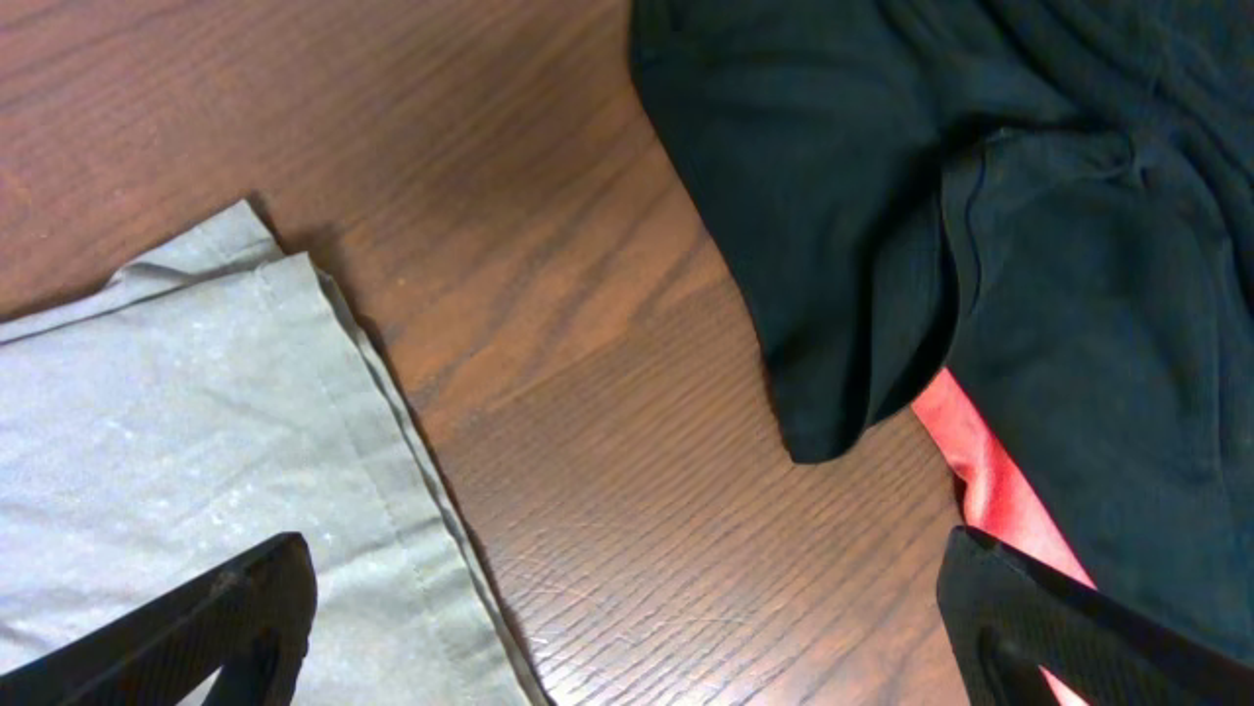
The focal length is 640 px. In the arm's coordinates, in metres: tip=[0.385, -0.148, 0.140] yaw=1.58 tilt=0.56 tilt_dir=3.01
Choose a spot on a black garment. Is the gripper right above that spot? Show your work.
Black garment: at (964, 163)
Where the gripper would land: (588, 490)
Offset right in the picture: about 0.139 m
Offset up in the picture: about 0.122 m
Picture right, in the arm's axes = (cos(yaw), sin(yaw)) = (cos(1.58), sin(1.58)) = (-0.009, 1.000)
Picture up, in the arm's axes = (-sin(yaw), cos(yaw)) = (-1.000, -0.009)
Move = offset right * picture right + offset up * picture up = 0.139 * (-0.009, 1.000) + 0.122 * (-1.000, -0.009) = (-0.123, 0.138) m
Goal = tip + move = (0.385, -0.148) + (-0.123, 0.138) = (0.262, -0.010) m
Length of the move = sqrt((-0.123)^2 + 0.138^2) = 0.185 m
Lined up (within 0.02 m)? 0.185 >= 0.02, so no
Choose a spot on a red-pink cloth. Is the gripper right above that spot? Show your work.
Red-pink cloth: at (1004, 510)
Where the gripper would land: (588, 490)
Offset right in the picture: about 0.165 m
Offset up in the picture: about -0.009 m
Picture right, in the arm's axes = (cos(yaw), sin(yaw)) = (cos(1.58), sin(1.58)) = (-0.009, 1.000)
Picture up, in the arm's axes = (-sin(yaw), cos(yaw)) = (-1.000, -0.009)
Move = offset right * picture right + offset up * picture up = 0.165 * (-0.009, 1.000) + (-0.009) * (-1.000, -0.009) = (0.008, 0.165) m
Goal = tip + move = (0.385, -0.148) + (0.008, 0.165) = (0.393, 0.017) m
Length of the move = sqrt(0.008^2 + 0.165^2) = 0.165 m
Lined up (within 0.02 m)? 0.165 >= 0.02, so no
